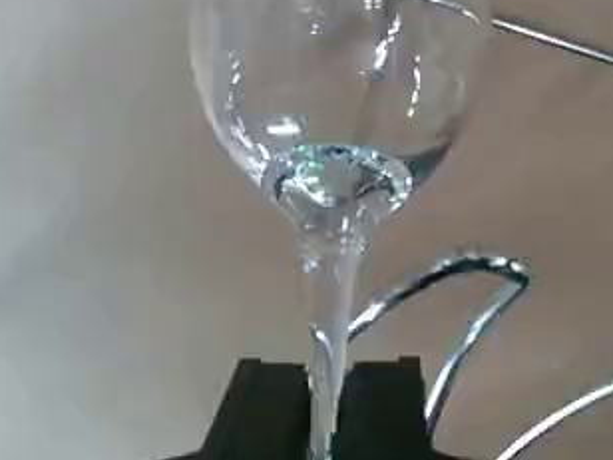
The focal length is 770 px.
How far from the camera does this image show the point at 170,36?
0.43 metres

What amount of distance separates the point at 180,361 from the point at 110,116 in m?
0.33

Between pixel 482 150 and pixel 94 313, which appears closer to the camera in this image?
pixel 482 150

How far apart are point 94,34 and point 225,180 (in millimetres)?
134

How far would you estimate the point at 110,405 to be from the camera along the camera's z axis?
0.88 m

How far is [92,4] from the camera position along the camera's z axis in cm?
42.4

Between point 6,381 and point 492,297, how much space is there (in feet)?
1.80

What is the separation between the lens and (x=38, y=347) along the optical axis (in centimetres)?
78.9

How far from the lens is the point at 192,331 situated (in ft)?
2.33

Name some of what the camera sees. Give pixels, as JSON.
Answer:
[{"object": "goblet", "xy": [331, 66]}]

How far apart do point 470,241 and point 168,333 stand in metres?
0.31

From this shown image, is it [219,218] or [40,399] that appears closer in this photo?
[219,218]

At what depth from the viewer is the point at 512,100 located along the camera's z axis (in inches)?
16.81

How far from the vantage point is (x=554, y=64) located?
400 millimetres

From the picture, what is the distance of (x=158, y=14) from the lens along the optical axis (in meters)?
0.42

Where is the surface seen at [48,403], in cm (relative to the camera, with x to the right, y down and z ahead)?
(-28.2, 18.8, 90.0)

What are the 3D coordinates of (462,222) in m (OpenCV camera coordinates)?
(0.107, -0.006, 0.522)

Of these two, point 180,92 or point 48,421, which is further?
point 48,421
